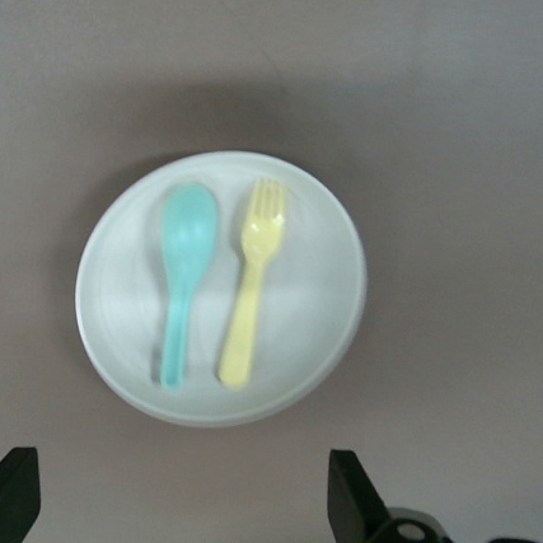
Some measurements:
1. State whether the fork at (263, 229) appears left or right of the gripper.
Right
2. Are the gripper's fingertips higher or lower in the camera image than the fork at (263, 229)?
Lower
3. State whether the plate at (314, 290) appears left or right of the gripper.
Right
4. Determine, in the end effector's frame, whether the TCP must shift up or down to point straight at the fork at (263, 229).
Up
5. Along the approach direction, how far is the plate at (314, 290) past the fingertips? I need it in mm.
204mm
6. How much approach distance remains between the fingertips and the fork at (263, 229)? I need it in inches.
7.0in
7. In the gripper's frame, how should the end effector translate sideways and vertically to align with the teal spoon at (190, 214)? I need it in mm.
6mm left, then 101mm up
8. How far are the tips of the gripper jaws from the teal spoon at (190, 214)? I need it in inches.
7.6in
